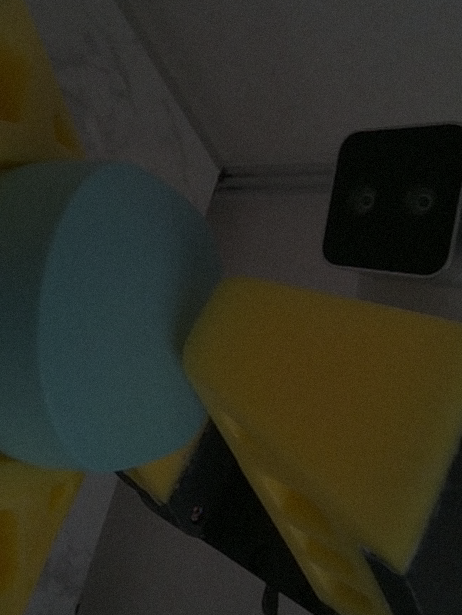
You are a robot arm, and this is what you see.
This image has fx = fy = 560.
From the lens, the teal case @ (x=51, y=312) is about 6.2 cm away.
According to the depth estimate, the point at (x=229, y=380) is 7.0 cm from the camera.
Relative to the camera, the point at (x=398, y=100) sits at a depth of 69.1 cm.
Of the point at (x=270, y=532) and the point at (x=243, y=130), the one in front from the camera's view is the point at (x=270, y=532).
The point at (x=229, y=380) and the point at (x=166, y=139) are 70.1 cm apart.
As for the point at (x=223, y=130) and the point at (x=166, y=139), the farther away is the point at (x=223, y=130).
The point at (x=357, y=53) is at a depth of 64.2 cm.
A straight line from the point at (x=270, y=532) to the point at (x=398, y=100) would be 66.7 cm long.
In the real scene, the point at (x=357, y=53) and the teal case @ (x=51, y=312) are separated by 67.1 cm, point to point.
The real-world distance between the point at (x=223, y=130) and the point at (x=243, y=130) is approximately 3.3 cm.
